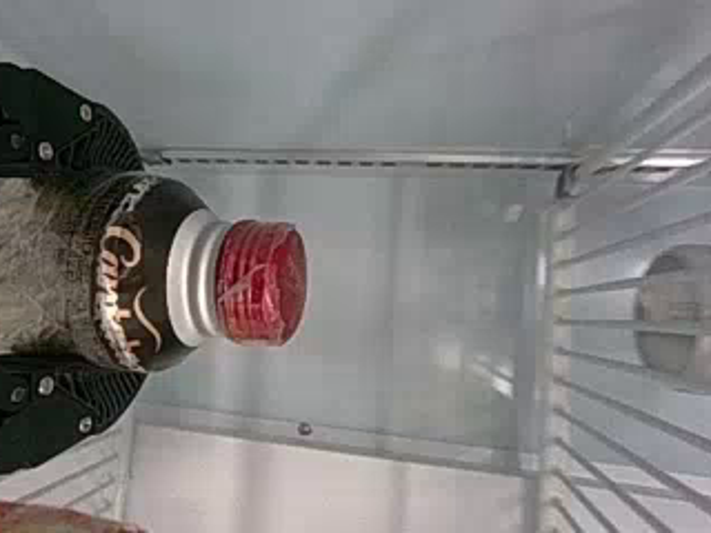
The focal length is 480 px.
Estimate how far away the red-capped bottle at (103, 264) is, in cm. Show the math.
Physical size ~ 5.8 cm
Edges: (103, 176), (103, 365)
Size in pixels = 365 - 176 = 189 px
Depth = focal length * physical size / size in pixels = 480 * 5.8 / 189 = 14.7 cm
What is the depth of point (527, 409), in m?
0.306
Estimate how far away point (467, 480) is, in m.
0.295
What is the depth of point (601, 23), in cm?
15.7
